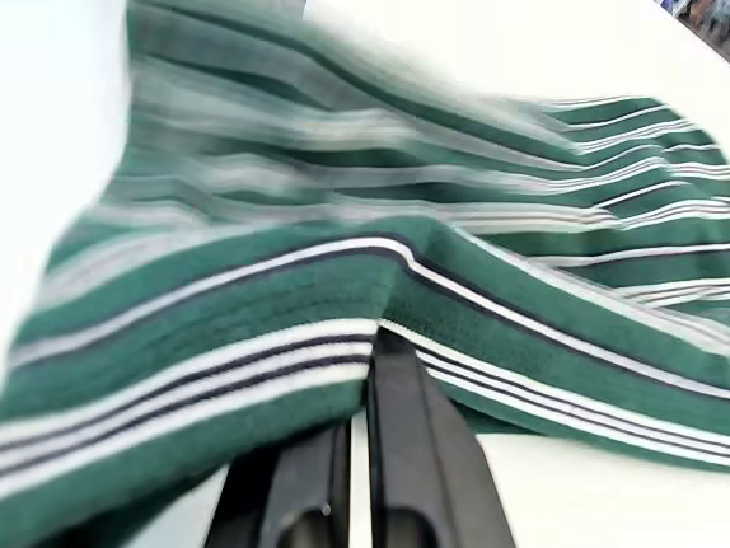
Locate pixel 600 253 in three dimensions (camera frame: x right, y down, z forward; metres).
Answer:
(0.116, -0.010, 0.188)

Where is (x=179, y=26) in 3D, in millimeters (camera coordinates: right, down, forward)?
(-82, -110, 179)

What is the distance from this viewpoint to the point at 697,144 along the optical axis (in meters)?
0.278

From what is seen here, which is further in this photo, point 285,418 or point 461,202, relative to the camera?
point 461,202

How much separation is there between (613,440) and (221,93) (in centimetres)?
21.8

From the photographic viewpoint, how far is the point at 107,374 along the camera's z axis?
3.15 inches

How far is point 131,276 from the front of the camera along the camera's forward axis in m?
0.097

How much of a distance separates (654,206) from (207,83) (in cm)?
23.9

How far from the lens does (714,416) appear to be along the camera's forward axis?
0.157 meters

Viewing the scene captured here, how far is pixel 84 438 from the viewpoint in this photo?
73 millimetres

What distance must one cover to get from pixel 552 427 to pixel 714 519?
75 mm

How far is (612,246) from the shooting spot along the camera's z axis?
0.631 feet

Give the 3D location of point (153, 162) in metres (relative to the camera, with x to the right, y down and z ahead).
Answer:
(-0.083, -0.044, 0.156)

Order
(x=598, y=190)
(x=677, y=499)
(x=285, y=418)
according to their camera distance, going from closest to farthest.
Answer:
(x=285, y=418) → (x=677, y=499) → (x=598, y=190)

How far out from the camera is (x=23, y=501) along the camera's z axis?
0.066 metres

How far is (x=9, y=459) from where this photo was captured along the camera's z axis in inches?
2.82

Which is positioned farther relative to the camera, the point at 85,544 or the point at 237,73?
the point at 237,73

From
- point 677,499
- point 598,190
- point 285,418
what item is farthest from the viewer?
point 598,190

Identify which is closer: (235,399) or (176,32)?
(235,399)

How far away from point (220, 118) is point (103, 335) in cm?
11.6

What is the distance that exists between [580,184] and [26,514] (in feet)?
0.823

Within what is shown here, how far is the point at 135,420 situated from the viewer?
0.238ft

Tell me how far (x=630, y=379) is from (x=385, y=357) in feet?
0.438
